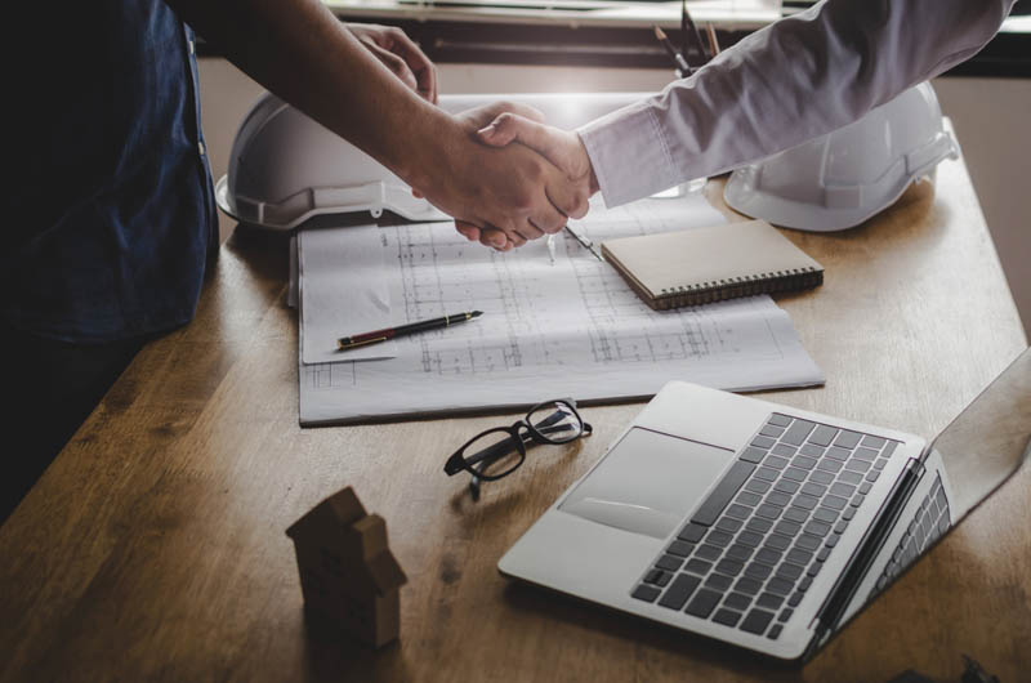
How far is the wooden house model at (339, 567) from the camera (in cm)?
60.3
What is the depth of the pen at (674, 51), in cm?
134.6
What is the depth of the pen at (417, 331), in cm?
103.0
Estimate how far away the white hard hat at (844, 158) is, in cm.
127.7
